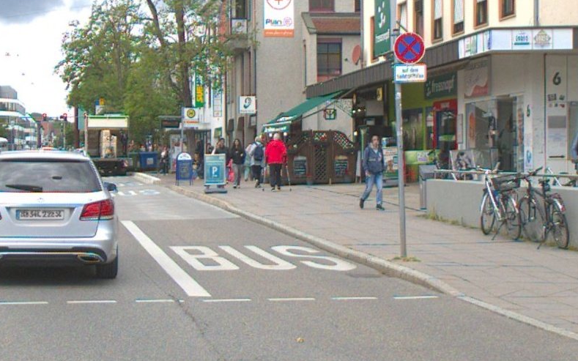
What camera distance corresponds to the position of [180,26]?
57107mm

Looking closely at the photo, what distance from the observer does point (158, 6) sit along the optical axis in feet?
195

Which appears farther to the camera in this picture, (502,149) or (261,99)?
(261,99)

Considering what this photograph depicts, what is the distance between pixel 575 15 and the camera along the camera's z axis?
30.6m

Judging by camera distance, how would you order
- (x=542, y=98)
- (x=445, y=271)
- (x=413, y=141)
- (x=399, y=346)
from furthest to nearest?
(x=413, y=141), (x=542, y=98), (x=445, y=271), (x=399, y=346)

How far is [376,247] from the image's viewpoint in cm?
1756

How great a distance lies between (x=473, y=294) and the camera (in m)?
12.9

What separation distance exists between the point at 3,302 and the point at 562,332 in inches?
205

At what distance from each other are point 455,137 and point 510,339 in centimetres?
2784

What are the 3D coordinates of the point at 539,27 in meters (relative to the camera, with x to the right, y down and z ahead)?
(5.66, -3.33, 27.54)

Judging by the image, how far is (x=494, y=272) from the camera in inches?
575

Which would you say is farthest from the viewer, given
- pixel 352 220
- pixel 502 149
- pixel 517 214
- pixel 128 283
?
pixel 502 149

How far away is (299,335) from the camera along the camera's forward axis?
1008cm

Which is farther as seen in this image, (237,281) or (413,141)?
(413,141)

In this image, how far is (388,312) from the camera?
37.3 ft

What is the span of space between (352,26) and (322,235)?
131ft

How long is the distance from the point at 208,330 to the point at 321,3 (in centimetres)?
5058

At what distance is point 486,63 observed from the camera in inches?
1308

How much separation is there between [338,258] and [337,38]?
41979 millimetres

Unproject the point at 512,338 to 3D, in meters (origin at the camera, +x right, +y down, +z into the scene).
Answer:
(1.84, 1.25, 10.09)

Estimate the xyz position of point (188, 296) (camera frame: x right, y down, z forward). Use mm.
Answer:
(-1029, 1141, 12120)

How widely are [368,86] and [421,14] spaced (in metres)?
6.44

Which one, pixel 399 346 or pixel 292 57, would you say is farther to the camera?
pixel 292 57
